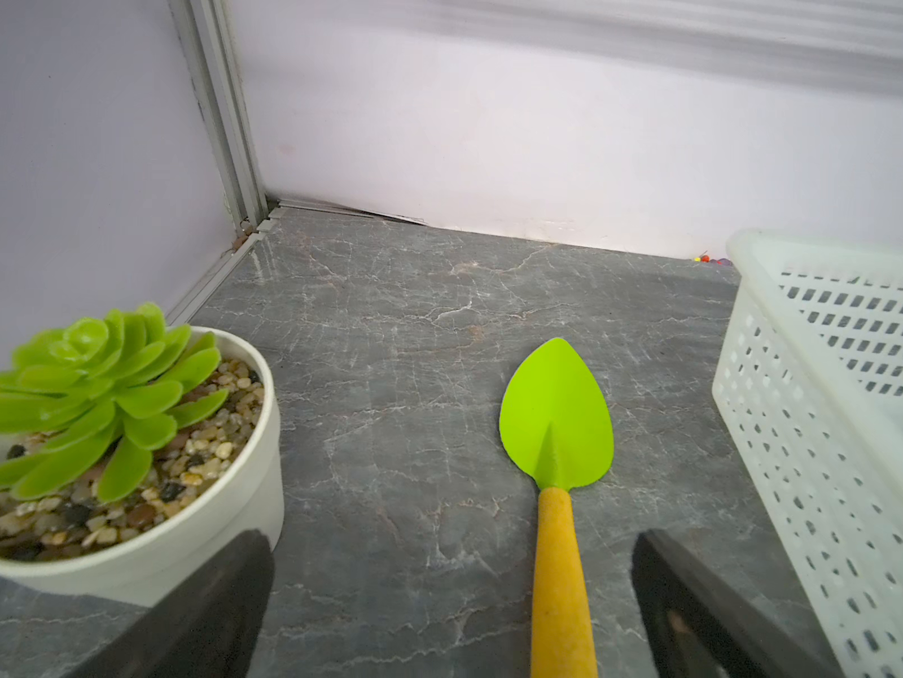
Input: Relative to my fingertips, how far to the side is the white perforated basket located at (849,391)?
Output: For the white perforated basket: 15.6 cm right.
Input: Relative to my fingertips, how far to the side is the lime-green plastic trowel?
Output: For the lime-green plastic trowel: 7.4 cm right.
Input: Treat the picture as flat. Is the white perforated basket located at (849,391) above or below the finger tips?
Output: The white perforated basket located at (849,391) appears above the finger tips in the picture.
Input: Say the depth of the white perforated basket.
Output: 14.6 cm from the camera.
